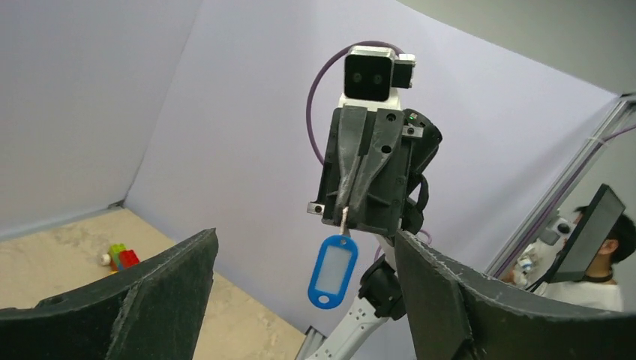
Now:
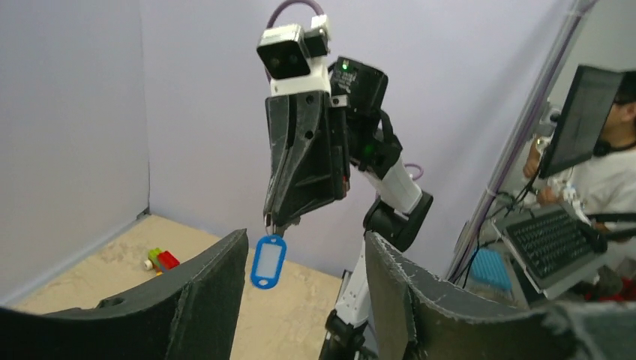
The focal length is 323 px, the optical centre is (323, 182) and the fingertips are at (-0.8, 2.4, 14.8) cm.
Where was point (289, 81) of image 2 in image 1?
[362, 101]
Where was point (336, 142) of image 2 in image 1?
[401, 171]
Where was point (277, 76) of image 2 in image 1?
[350, 93]
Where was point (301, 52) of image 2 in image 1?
[389, 74]
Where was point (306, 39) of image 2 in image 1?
[396, 65]
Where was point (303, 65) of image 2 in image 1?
[384, 89]
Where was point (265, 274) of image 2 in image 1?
[328, 289]
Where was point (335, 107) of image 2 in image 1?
[408, 137]
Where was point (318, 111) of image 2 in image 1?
[398, 130]
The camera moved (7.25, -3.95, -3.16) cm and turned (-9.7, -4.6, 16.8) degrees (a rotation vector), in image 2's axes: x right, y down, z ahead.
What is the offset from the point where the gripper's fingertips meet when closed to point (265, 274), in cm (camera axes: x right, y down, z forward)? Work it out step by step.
Same point in image 1: (328, 289)
Lens distortion: small
Without the rotation = (328, 289) rotated by (9.7, 4.6, -16.8) degrees = (375, 223)
Disparity in x = 375 - 265 = 110 px
Pixels from centre = 375 - 323 = 52 px
Depth = (focal length * move right - pixels from centre * move ahead) / disparity = (323 * 7.25 - 52 * (-3.16)) / 110 = (2341.75 - (-164.32)) / 110 = 2506.07 / 110 = 22.8 cm
Right of the camera = (x - centre x) * depth / focal length = (265 - 323) * 22.8 / 323 = -4.1 cm
Down from the camera = (y - centre y) * depth / focal length = (274 - 182) * 22.8 / 323 = 6.5 cm
From the fingertips = (right, down, depth) - fingertips = (-4.1, 6.5, 22.8) - (-0.8, 2.4, 14.8) = (-3.3, 4.1, 8.0) cm
Would the fingertips close on that exact spot? no
